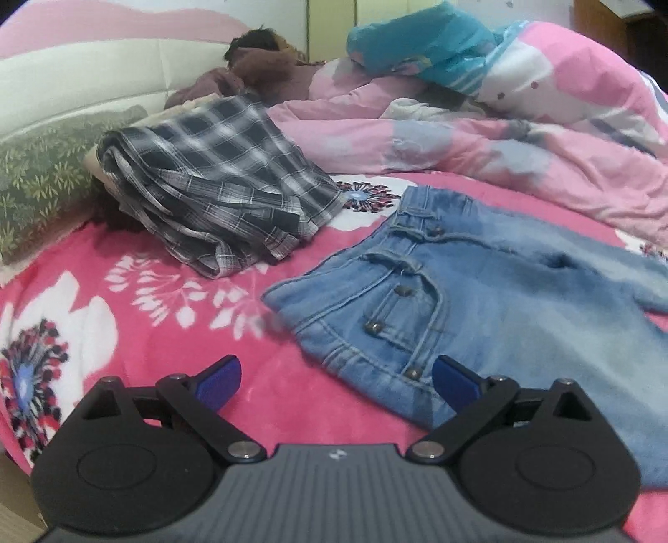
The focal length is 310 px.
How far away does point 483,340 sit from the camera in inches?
7.39

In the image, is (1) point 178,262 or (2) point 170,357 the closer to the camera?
(2) point 170,357

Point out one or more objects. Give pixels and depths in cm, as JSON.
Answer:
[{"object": "pink floral bed", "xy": [125, 301], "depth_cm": 22.2}, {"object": "folded plaid shirt", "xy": [217, 184], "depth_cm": 27.4}]

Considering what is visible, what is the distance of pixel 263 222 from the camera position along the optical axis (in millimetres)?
278

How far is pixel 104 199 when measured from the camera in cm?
35.2

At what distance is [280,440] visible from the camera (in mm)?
140

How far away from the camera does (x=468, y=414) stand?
0.07 metres

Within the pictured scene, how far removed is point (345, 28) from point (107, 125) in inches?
76.92

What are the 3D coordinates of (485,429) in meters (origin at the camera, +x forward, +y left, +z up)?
(0.069, -0.039, -0.037)

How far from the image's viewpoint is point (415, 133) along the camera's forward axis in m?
0.57

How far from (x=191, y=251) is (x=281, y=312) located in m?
0.13

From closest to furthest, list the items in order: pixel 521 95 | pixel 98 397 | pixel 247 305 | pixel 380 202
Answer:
pixel 98 397, pixel 247 305, pixel 380 202, pixel 521 95

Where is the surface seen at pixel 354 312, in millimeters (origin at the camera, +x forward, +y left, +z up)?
(210, -12, -18)

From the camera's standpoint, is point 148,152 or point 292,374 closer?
point 292,374

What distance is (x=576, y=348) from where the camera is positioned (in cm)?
17.9

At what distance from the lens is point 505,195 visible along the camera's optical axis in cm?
51.2

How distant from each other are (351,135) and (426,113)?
280mm

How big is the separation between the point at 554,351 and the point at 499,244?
0.13 meters
